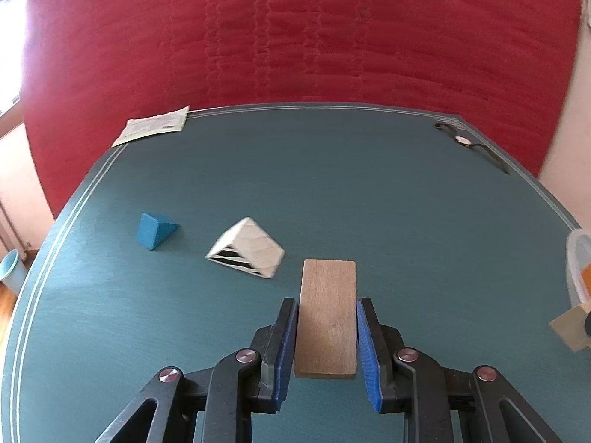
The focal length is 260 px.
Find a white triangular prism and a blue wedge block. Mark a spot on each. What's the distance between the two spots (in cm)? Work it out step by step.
White triangular prism: at (247, 248), depth ≈ 18.5 cm
Blue wedge block: at (155, 231), depth ≈ 19.5 cm
Difference in the image plane ≈ 9.4 cm
Depth difference = 19.5 - 18.5 = 1.0 cm
Total distance = √(difference in the image plane² + depth difference²) = √(9.4² + 1.0²) = 9.5 cm
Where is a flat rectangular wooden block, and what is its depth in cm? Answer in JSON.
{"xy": [327, 317], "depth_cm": 11.7}
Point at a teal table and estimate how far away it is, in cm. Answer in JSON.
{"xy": [370, 192], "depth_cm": 28.2}
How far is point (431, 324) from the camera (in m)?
0.175
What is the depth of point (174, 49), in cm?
36.0
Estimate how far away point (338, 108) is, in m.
0.478
